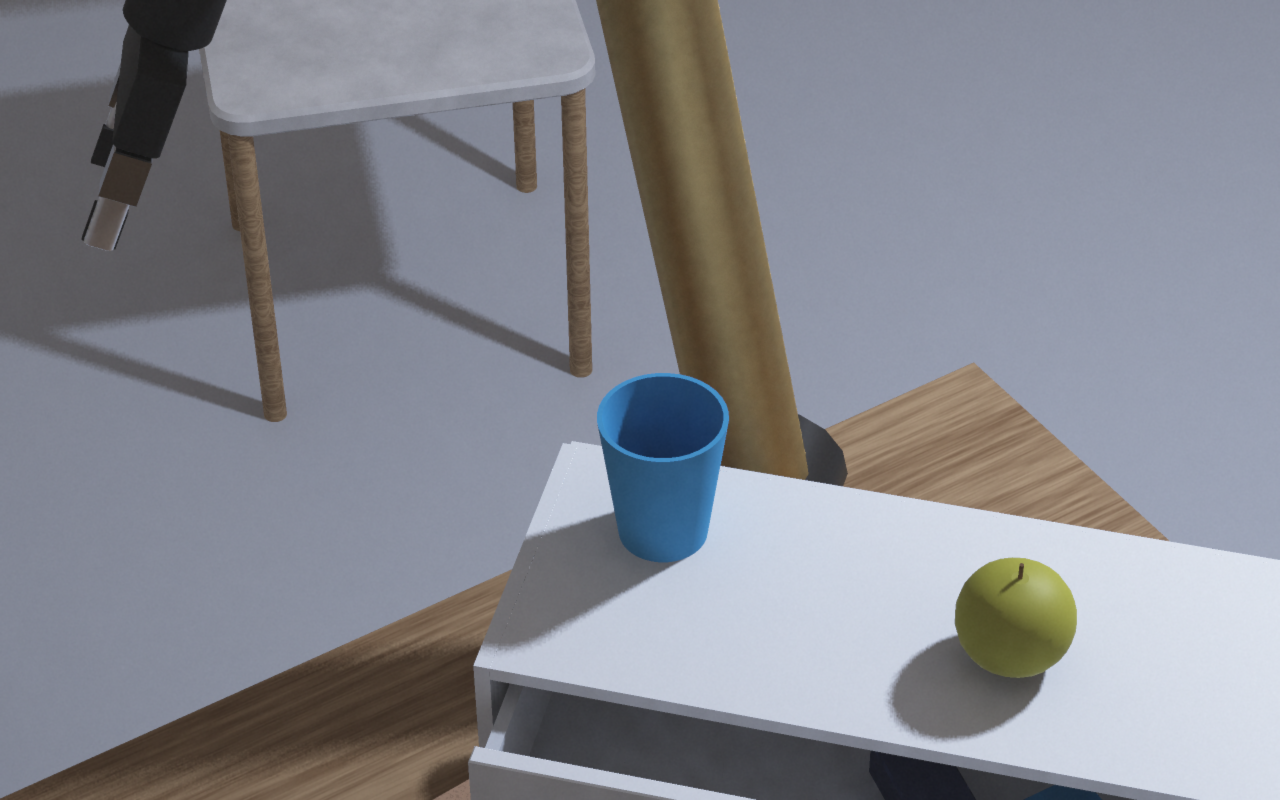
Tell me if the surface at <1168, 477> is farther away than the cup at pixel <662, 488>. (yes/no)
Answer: yes
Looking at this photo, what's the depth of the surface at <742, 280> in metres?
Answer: about 1.97 m
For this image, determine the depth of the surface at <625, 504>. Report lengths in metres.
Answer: about 1.61 m
